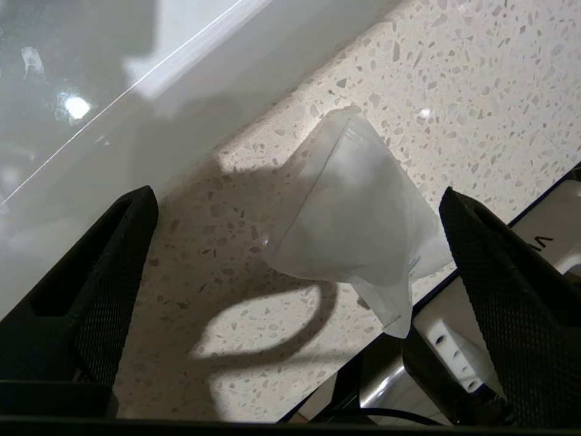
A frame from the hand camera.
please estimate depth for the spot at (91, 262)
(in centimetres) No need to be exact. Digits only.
9
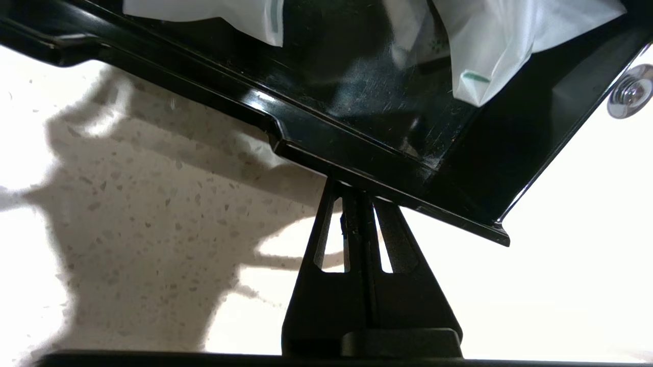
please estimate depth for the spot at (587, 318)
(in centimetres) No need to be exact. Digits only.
26
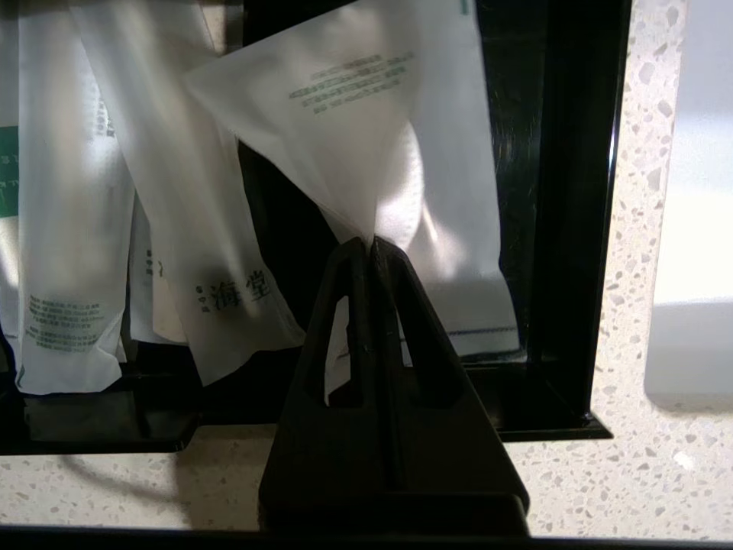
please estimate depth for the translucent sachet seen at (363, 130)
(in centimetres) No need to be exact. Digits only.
13
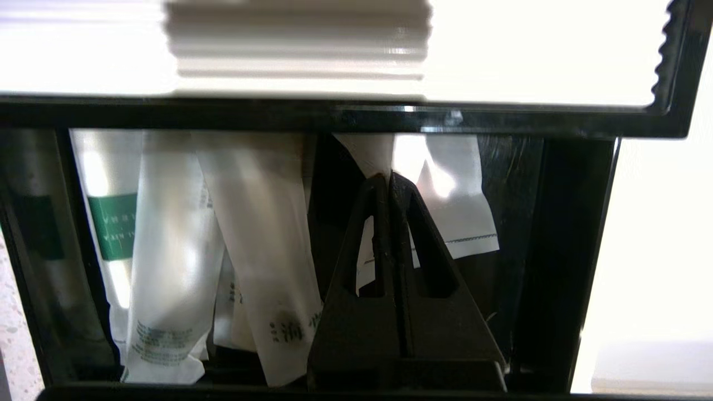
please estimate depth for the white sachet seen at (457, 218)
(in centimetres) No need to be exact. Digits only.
15
